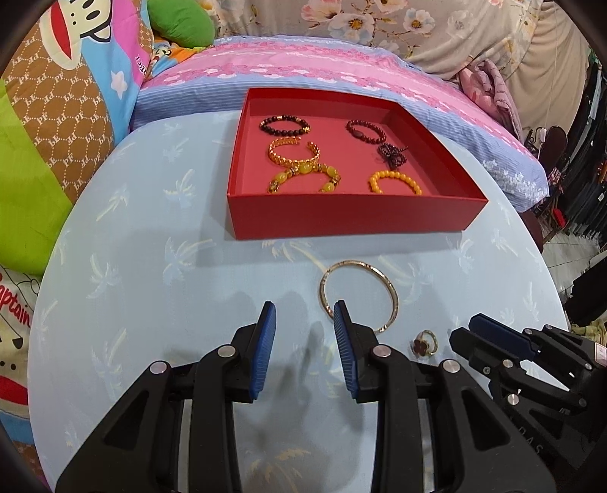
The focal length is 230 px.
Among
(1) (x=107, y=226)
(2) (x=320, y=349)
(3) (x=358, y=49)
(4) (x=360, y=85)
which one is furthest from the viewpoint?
(3) (x=358, y=49)

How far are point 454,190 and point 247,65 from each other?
503 millimetres

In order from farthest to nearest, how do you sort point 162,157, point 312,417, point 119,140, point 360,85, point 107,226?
point 360,85 → point 119,140 → point 162,157 → point 107,226 → point 312,417

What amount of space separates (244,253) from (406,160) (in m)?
0.227

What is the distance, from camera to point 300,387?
12.7 centimetres

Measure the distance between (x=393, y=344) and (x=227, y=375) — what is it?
0.404 ft

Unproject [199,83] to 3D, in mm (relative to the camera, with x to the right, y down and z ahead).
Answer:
(-193, -304, 324)

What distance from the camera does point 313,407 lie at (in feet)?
0.395

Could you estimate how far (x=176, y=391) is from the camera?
2.47 inches

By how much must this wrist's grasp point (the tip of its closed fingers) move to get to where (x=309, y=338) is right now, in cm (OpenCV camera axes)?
(0.4, 2.6, 1.6)

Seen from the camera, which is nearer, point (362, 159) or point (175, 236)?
point (175, 236)

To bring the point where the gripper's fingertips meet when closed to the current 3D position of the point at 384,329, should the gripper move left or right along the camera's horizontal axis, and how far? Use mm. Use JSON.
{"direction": "right", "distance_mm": 58}

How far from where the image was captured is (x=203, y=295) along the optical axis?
15.4 cm

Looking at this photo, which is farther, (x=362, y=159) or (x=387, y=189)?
(x=362, y=159)

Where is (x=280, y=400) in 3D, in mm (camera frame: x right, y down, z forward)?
(-14, 95, 121)

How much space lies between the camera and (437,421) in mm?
51

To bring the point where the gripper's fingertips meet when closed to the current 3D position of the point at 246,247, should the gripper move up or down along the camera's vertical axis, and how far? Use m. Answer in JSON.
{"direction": "up", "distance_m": 0.034}

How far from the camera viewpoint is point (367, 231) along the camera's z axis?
19.6cm

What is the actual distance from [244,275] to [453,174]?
9.91 inches

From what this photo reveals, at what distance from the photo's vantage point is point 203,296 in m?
0.154

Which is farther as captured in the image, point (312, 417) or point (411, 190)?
point (411, 190)

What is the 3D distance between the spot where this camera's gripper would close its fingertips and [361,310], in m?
0.053

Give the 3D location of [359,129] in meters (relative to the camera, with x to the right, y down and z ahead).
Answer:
(0.087, -0.182, 0.323)

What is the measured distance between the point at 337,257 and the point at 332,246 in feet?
0.035

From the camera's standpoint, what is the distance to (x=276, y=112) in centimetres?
31.4

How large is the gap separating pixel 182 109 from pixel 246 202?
356mm

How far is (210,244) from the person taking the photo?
179 mm
